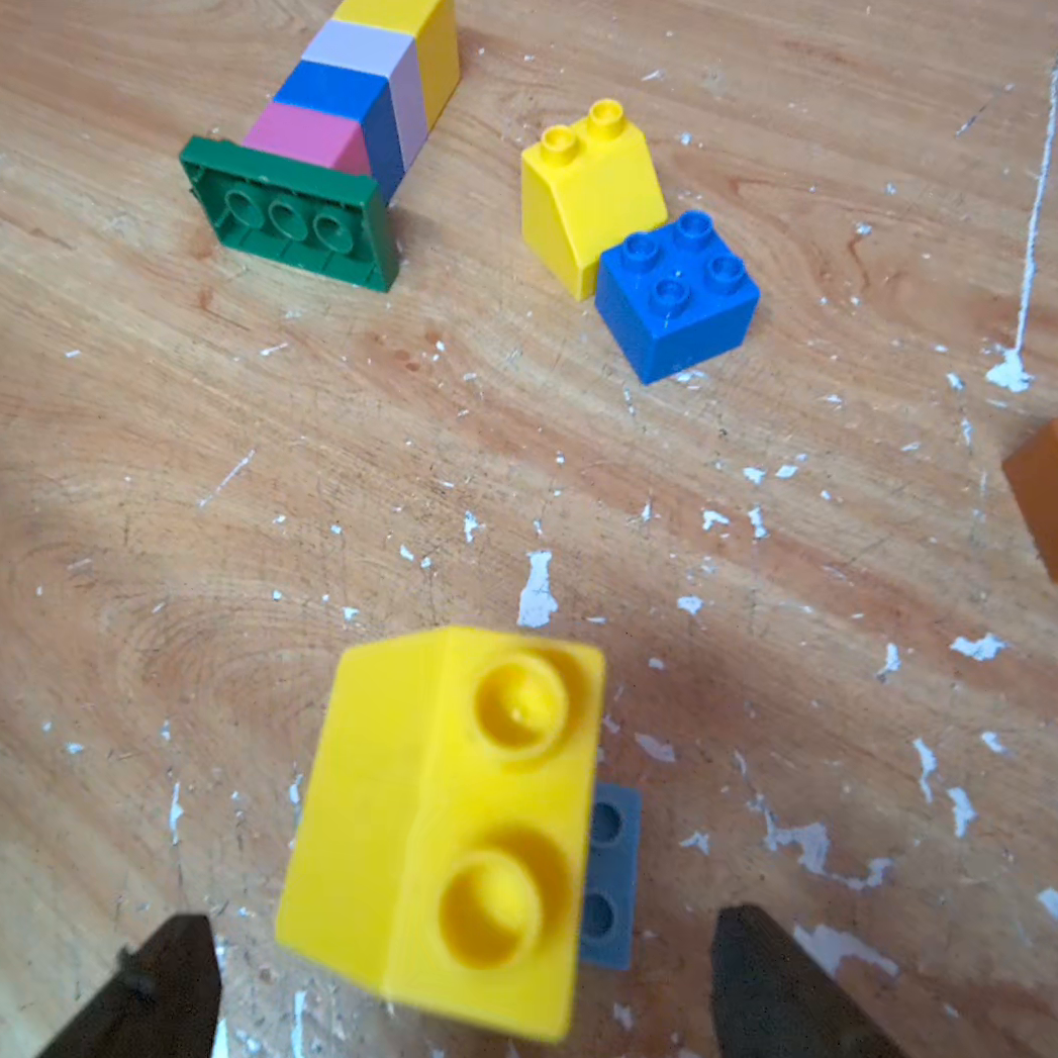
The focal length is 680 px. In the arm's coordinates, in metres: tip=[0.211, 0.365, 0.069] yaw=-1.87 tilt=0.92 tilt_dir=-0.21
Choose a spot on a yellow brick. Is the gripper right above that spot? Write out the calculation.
Yellow brick: pixel (434, 891)
Going straight down, the gripper lands at: (467, 945)
Error right in the picture ≈ 0.002 m
Error up in the picture ≈ 0.006 m
Picture right, in the arm's axes = (cos(yaw), sin(yaw)) = (cos(-1.87), sin(-1.87)) = (-0.295, -0.956)
Picture up, in the arm's axes = (-sin(yaw), cos(yaw)) = (0.956, -0.295)
Move = error right × picture right + error up × picture up = 0.002 × (-0.295, -0.956) + 0.006 × (0.956, -0.295) = (0.005, -0.004) m
Goal = tip + move = (0.211, 0.365) + (0.005, -0.004) = (0.216, 0.361) m
Length of the move = √(0.005² + (-0.004)²) = 0.006 m
Lined up (within 0.02 m)? 0.006 < 0.02, so yes
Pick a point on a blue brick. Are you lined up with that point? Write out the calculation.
Blue brick: pixel (676, 285)
Going straight down, the gripper lands at: (467, 945)
Error right in the picture ≈ 0.051 m
Error up in the picture ≈ 0.142 m
Picture right, in the arm's axes = (cos(yaw), sin(yaw)) = (cos(-1.87), sin(-1.87)) = (-0.295, -0.956)
Picture up, in the arm's axes = (-sin(yaw), cos(yaw)) = (0.956, -0.295)
Move = error right × picture right + error up × picture up = 0.051 × (-0.295, -0.956) + 0.142 × (0.956, -0.295) = (0.121, -0.091) m
Goal = tip + move = (0.211, 0.365) + (0.121, -0.091) = (0.332, 0.274) m
Length of the move = √(0.121² + (-0.091)²) = 0.151 m
Lined up (within 0.02 m)? 0.151 ≥ 0.02, so no
